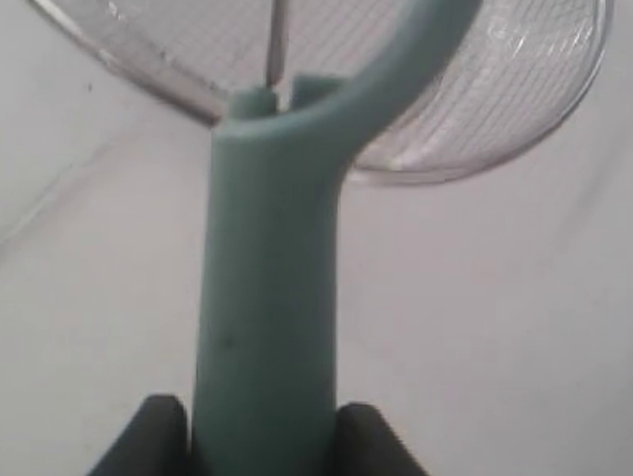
pixel 156,302 range from camera	32.2 centimetres.
pixel 176,226 z distance from camera	33.6 centimetres.
distance camera to pixel 90,179	33.6 centimetres.
